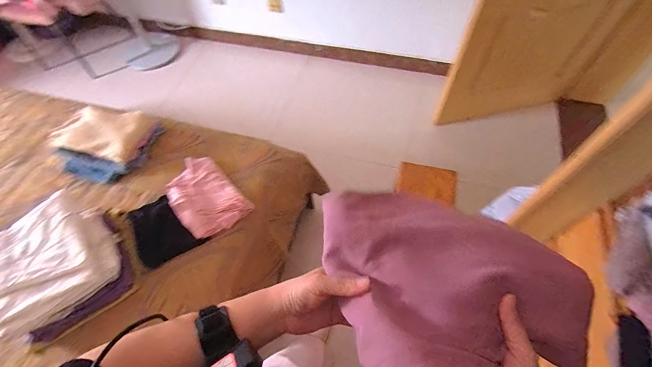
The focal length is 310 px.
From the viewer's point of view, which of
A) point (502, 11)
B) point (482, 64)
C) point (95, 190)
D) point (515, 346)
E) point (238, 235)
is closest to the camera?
point (515, 346)

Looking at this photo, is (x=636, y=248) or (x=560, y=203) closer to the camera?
(x=636, y=248)

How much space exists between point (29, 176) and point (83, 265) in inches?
24.58

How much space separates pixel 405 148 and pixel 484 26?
0.988 m

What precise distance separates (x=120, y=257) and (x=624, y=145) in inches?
44.87

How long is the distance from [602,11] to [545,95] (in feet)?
1.526

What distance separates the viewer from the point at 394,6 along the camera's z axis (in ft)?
8.141

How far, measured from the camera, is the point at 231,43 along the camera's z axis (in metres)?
2.168

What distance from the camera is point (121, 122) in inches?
42.52

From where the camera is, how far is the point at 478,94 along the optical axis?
1.691 m

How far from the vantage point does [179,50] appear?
2217mm

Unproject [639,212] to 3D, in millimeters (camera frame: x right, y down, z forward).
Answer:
(521, 48, 521)

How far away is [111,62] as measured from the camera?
2254 millimetres

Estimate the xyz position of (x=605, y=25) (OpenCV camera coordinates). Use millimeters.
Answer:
(1283, -724, 1441)

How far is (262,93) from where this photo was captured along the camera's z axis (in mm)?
2274

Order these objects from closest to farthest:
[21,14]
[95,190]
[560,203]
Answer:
[560,203] < [95,190] < [21,14]

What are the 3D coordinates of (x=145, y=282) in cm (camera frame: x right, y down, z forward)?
(-51.8, 28.2, 90.0)

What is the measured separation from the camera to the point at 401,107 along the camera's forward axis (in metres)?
2.199

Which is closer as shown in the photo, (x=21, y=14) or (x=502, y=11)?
(x=502, y=11)

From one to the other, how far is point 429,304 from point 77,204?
1.216 metres

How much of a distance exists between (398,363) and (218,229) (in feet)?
2.625

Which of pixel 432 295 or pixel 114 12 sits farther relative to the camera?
pixel 114 12

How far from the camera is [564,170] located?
1.812 ft
